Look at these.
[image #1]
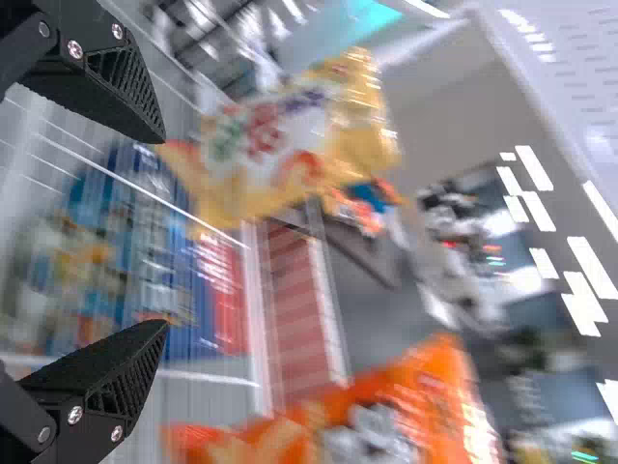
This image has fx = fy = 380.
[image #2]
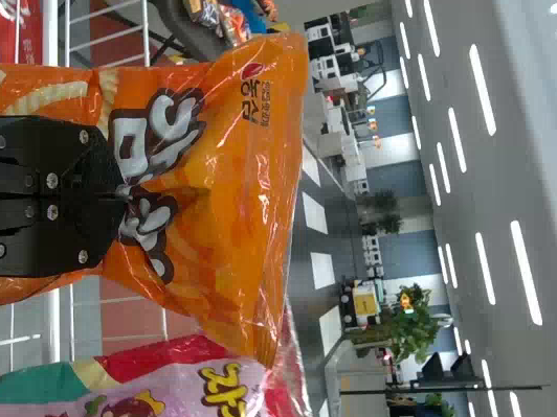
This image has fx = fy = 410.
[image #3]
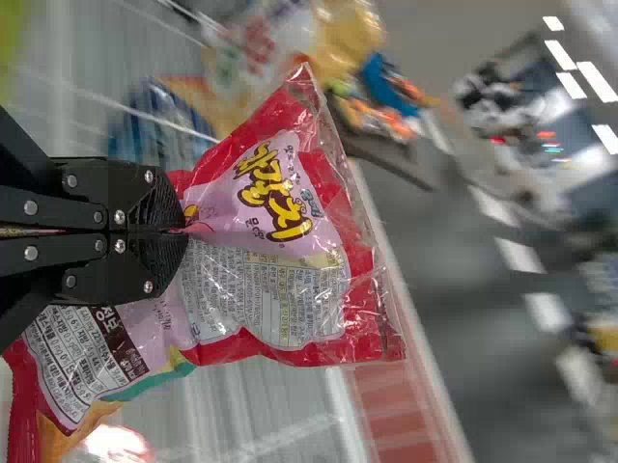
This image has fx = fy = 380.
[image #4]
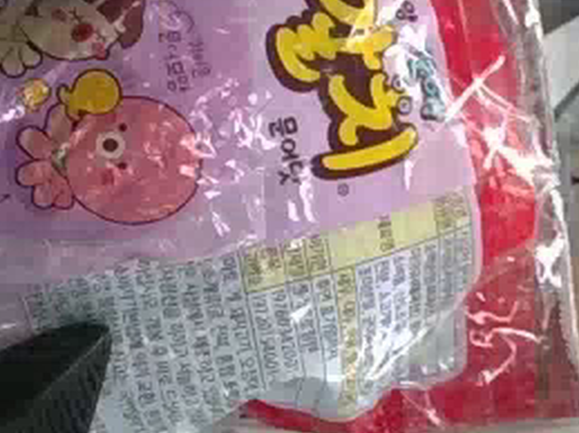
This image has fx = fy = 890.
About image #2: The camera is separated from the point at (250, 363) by 25.4 centimeters.
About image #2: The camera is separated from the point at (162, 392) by 23.2 centimeters.
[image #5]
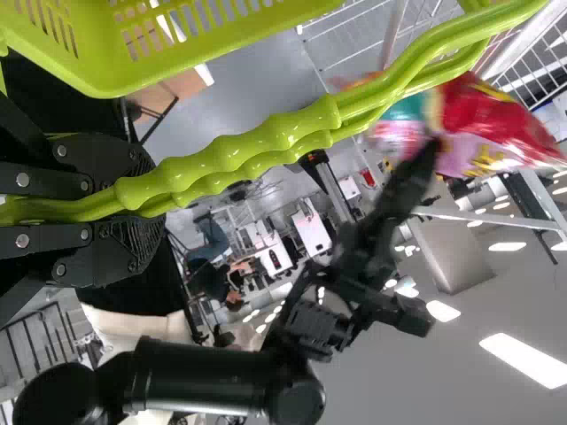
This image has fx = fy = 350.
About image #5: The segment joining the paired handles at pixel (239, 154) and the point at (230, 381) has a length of 33.0 centimeters.
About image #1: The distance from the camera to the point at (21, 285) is 39.6 centimeters.
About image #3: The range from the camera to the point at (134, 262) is 14.1 centimeters.
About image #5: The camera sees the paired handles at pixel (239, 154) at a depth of 14.2 centimeters.
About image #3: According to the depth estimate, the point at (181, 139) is 47.6 centimeters from the camera.
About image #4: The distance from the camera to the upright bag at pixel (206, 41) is 18.5 centimeters.
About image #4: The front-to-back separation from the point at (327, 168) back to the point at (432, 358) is 3.1 centimeters.
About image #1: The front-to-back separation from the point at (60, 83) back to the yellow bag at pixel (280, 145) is 27.9 centimeters.
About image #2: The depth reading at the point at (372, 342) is 607.8 centimeters.
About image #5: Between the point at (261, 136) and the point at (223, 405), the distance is 35.2 centimeters.
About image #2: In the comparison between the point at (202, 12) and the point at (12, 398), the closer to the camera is the point at (12, 398).
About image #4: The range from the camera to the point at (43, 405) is 14.7 centimeters.
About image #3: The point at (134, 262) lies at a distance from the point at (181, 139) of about 37.1 centimeters.
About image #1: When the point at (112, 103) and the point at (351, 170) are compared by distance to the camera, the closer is the point at (112, 103).
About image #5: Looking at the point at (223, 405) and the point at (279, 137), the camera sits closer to the point at (279, 137).
